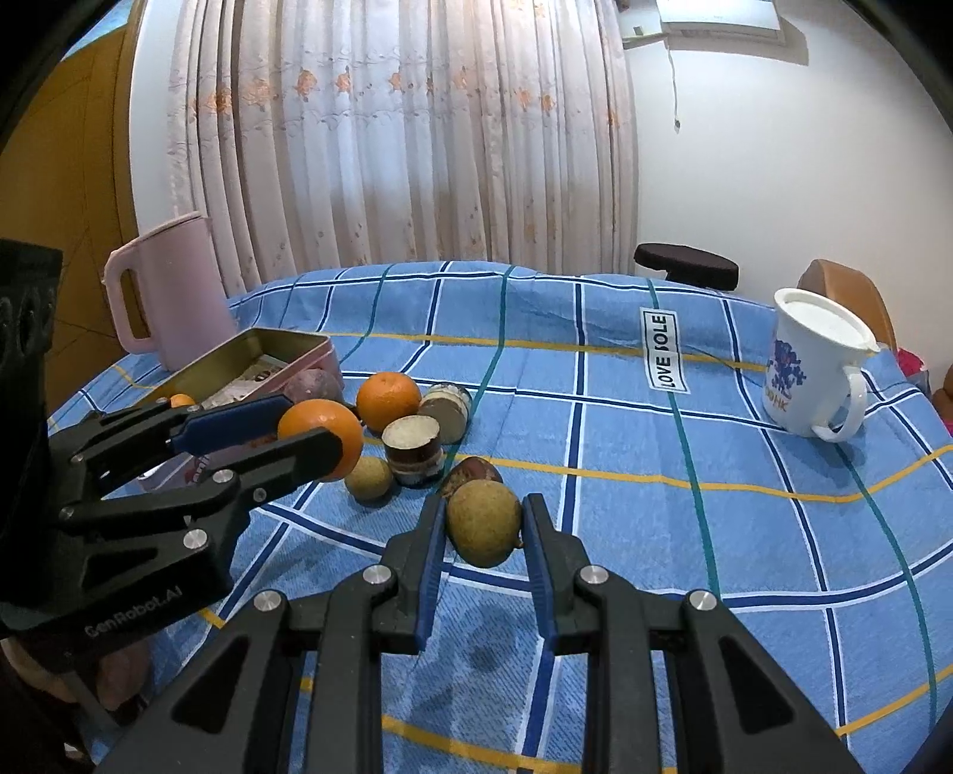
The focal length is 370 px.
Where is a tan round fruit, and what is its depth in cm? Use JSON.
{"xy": [484, 521], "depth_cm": 10.5}
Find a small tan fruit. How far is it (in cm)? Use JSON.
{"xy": [368, 478], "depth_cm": 19.3}
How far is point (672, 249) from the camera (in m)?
1.764
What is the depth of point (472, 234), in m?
1.322
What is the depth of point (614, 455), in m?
0.218
